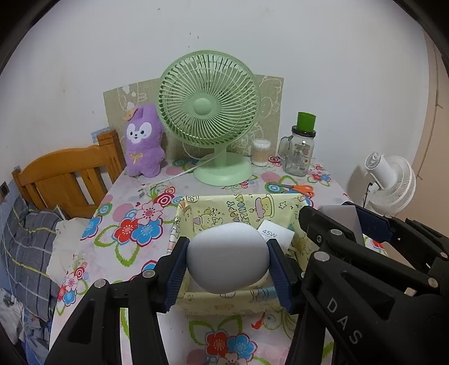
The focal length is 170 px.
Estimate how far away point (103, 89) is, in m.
0.38
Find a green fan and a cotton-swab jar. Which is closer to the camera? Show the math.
Green fan: pixel (209, 95), depth ≈ 27.2 cm
Cotton-swab jar: pixel (261, 146), depth ≈ 49.0 cm
Depths: 27.2 < 49.0
Closer: green fan
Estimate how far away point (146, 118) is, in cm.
43.0
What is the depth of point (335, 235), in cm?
7.2
